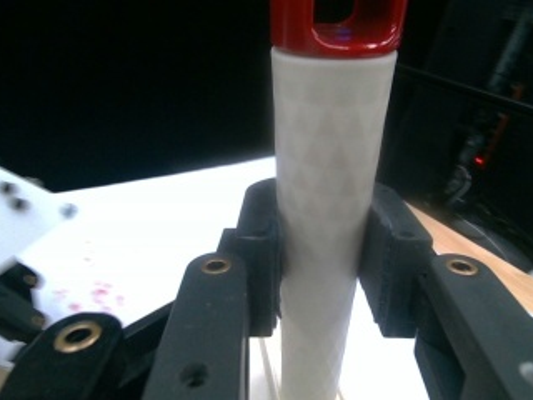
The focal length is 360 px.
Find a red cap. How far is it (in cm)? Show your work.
Pixel: (365, 37)
Endpoints: (272, 29), (402, 29)
Apparent size = 402 - 272 = 130 px
Real size: about 2.4 cm
Depth = focal length * real size / apparent size = 360 * 2.4 / 130 = 6.6 cm
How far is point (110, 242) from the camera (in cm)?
32.8
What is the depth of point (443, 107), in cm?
131.5
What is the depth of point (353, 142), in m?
0.07
